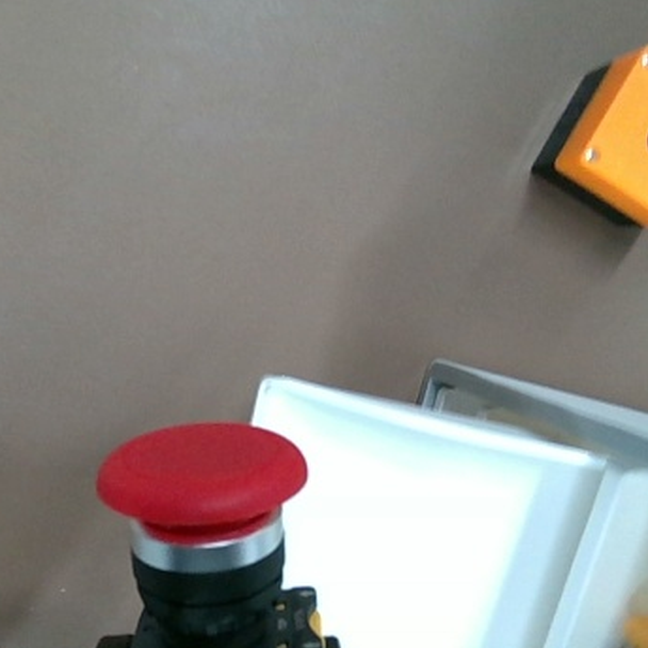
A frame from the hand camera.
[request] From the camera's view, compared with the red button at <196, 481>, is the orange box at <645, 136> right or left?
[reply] right
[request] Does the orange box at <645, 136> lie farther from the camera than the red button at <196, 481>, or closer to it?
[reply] farther
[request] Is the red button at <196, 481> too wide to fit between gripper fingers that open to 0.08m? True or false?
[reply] False
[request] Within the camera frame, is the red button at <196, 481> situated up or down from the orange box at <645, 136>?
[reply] down
